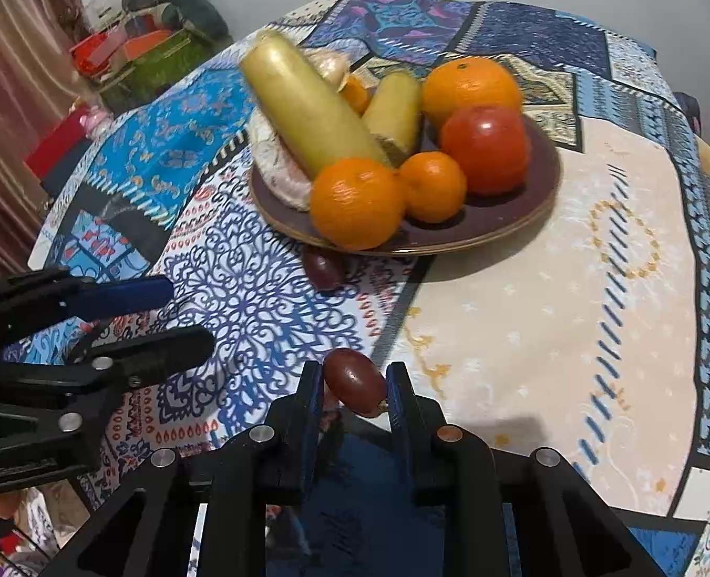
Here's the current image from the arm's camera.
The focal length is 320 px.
Is point 401,66 nearer the camera than point 477,231 is? Write 1 for yes and 0 for no.

0

Is point 277,163 nearer the camera than point 349,197 is? Write 1 for yes and 0 for no.

0

What's the camera's distance to point 270,566 in inches? Digits only.

3.6

does point 440,373 exceed 11 in in distance from the camera
Write 1 for yes and 0 for no.

0

Could you check if point 388,210 is closer to the camera than 10 in? Write 1 for yes and 0 for no.

1

